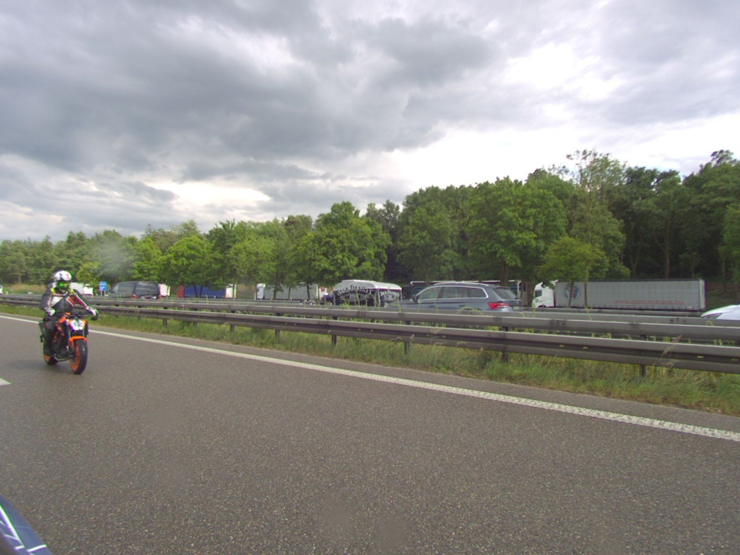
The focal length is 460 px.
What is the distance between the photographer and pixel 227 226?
67325 mm

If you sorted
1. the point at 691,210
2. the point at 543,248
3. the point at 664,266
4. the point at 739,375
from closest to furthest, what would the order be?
the point at 739,375
the point at 543,248
the point at 691,210
the point at 664,266

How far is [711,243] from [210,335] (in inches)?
3179

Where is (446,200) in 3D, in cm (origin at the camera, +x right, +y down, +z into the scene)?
(1280, -1255, 7793)

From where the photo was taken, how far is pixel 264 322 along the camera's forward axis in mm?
11328

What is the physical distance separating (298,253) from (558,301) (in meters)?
44.5

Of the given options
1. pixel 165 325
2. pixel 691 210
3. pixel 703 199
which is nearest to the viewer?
pixel 165 325

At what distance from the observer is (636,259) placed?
69796 millimetres

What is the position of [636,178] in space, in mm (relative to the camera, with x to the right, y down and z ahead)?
(39588, -14275, 69325)

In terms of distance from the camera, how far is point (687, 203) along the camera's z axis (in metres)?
57.2

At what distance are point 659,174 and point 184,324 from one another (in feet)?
236

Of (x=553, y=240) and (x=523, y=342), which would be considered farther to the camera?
(x=553, y=240)

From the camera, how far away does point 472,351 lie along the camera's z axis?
858 centimetres

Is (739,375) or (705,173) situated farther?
(705,173)

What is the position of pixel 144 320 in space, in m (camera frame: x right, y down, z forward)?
(-7.82, 1.45, 16.01)

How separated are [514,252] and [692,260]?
33.3 meters

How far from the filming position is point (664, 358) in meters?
5.82

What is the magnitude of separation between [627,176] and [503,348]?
235ft

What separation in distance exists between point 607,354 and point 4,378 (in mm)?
9148

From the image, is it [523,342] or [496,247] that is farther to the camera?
[496,247]

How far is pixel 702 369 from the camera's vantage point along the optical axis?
6193 mm

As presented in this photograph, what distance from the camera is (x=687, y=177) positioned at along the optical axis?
213ft

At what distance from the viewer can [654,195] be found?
201ft
